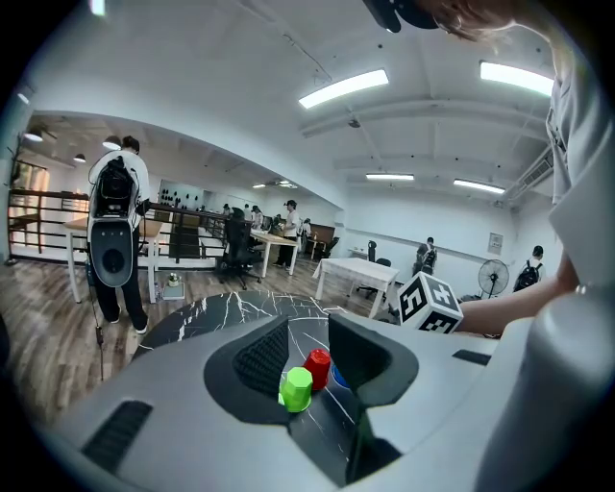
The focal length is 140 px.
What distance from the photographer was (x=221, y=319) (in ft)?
1.30

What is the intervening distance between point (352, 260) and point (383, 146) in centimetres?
284.8

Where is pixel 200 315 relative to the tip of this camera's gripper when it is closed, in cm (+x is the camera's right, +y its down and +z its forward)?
(-35.6, 17.5, 26.6)

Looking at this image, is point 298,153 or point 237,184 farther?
point 237,184

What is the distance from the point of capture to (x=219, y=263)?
220.6cm

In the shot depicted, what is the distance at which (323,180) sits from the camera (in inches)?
159.13

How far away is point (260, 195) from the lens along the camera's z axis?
536.1 centimetres

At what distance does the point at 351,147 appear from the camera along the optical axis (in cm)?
317.3

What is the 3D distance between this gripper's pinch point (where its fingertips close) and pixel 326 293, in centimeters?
264.8

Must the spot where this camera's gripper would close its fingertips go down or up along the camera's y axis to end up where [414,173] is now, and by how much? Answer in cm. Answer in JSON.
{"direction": "up", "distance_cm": 202.1}

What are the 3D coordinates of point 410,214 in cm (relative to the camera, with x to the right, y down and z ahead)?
(308.6, -91.1, 383.9)

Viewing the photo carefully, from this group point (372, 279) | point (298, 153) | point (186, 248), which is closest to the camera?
point (372, 279)

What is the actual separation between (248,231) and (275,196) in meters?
3.10

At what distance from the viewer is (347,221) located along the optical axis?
506.8cm

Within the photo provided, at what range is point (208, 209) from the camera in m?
4.59

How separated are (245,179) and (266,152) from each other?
107.49 inches

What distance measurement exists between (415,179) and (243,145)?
456.3 centimetres

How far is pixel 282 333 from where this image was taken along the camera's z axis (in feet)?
0.28

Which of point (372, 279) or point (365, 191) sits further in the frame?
point (365, 191)

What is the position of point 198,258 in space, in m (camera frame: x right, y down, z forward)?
(-2.032, 0.245, 2.299)

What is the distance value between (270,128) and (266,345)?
11.464ft

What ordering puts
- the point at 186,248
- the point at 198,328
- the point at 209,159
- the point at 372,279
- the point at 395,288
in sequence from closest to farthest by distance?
the point at 198,328 < the point at 372,279 < the point at 186,248 < the point at 395,288 < the point at 209,159

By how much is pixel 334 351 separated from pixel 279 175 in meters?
3.34

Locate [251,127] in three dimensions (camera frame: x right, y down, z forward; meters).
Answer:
(-1.064, -2.177, 2.154)

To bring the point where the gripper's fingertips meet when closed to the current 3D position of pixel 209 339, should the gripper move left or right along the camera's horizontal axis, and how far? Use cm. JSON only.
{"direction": "left", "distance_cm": 5.6}

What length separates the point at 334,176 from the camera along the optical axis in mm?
4398

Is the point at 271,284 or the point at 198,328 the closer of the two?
the point at 198,328
